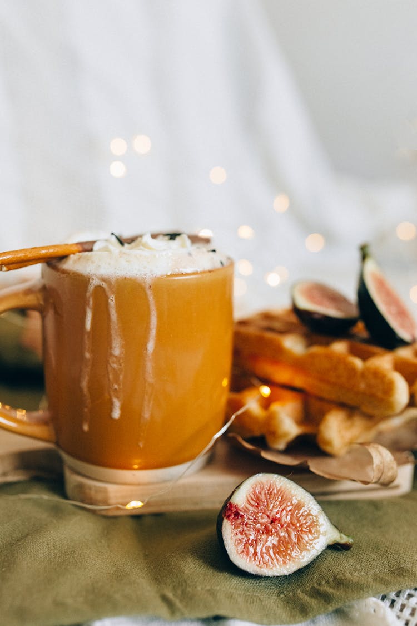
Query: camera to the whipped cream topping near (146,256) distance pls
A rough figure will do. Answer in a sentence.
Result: The range from the camera to the whipped cream topping near (146,256) is 398 mm.
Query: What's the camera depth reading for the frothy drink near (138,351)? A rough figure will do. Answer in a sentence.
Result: The z-distance from the camera to the frothy drink near (138,351) is 397 mm.
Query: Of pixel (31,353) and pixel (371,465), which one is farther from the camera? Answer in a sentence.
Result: Given pixel (371,465) and pixel (31,353), the farther one from the lens is pixel (31,353).
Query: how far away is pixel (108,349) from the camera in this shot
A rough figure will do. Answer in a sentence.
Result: Pixel (108,349) has a depth from the camera of 397 mm.
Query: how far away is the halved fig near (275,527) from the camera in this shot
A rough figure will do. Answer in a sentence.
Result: The estimated depth of the halved fig near (275,527) from the camera is 392 mm.
